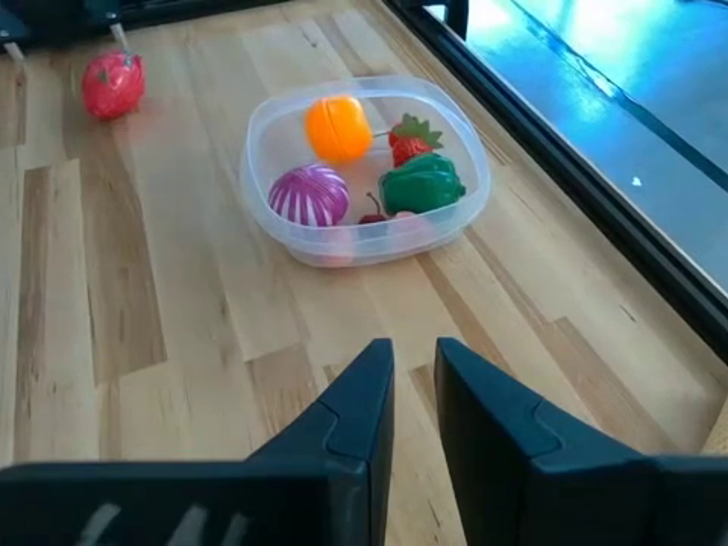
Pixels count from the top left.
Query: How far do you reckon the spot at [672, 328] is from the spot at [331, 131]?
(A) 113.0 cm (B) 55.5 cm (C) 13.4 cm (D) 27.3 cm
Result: (D)
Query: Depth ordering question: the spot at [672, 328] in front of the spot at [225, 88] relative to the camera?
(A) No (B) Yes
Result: (B)
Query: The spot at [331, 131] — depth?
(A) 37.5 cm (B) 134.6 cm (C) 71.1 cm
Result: (A)
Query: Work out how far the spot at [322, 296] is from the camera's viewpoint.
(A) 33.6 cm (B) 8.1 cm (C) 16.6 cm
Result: (A)
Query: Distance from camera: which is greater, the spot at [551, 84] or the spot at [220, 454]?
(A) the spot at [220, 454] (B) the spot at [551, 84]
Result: (B)
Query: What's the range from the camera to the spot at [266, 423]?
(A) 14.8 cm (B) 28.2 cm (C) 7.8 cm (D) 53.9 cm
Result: (B)
